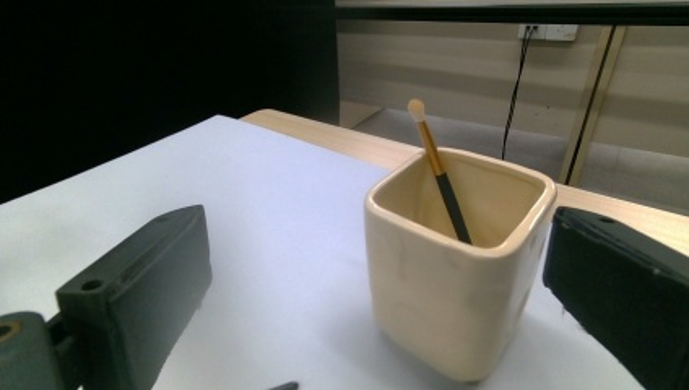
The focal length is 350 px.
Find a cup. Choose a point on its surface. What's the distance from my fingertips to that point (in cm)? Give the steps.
Where the fingertips would meet: pixel (372, 214), depth ≈ 11.2 cm
Cup: pixel (454, 268), depth ≈ 16.0 cm
Forward = object depth - fingertip depth = 16.0 - 11.2 = 4.8 cm
Right of the fingertips ≈ 4.1 cm
Down from the fingertips ≈ 2.7 cm
Distance = sqrt(forward^2 + right^2 + down^2) = sqrt(4.8^2 + 4.1^2 + 2.7^2) = 6.9 cm
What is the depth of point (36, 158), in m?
0.750
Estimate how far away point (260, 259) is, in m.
0.321
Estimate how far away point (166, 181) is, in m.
0.458
